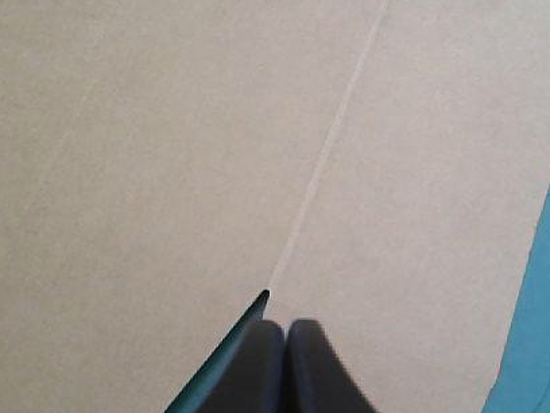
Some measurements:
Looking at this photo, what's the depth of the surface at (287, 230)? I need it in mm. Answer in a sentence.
The camera sees the surface at (287, 230) at a depth of 297 millimetres.
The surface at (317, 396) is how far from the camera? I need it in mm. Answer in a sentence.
The estimated depth of the surface at (317, 396) from the camera is 92 millimetres.
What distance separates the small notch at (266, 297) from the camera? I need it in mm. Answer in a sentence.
The depth at the small notch at (266, 297) is 291 millimetres.
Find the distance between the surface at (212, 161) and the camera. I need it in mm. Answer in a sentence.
The surface at (212, 161) has a depth from the camera of 307 millimetres.
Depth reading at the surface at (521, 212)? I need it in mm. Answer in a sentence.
In this image, the depth of the surface at (521, 212) is roughly 295 millimetres.
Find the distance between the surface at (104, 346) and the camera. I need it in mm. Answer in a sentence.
The range from the camera to the surface at (104, 346) is 284 millimetres.
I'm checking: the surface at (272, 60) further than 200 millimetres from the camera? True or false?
true
